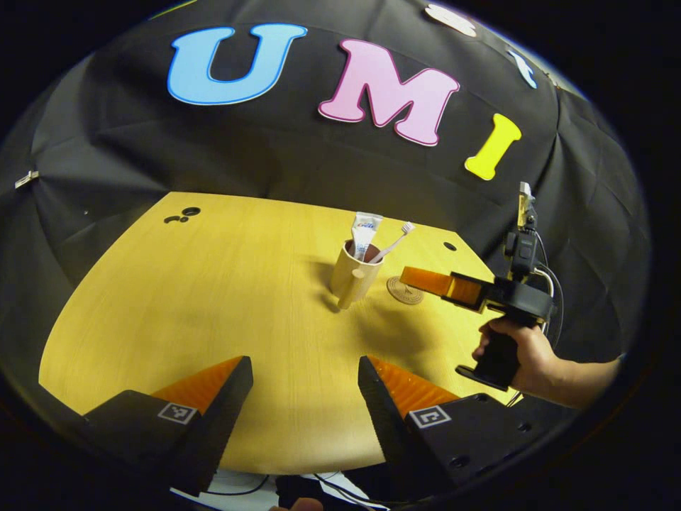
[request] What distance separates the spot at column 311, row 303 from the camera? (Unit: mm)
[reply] ~392 mm
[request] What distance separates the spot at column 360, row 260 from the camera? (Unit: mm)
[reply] ~411 mm
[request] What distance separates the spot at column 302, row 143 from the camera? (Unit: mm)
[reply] ~522 mm
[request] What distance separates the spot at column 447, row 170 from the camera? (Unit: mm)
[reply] ~630 mm
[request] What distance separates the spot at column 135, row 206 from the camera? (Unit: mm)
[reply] ~459 mm
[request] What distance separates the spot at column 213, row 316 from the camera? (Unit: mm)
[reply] ~303 mm
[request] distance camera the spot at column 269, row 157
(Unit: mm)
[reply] ~540 mm
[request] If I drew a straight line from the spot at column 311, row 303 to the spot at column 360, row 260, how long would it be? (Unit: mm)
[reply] ~124 mm
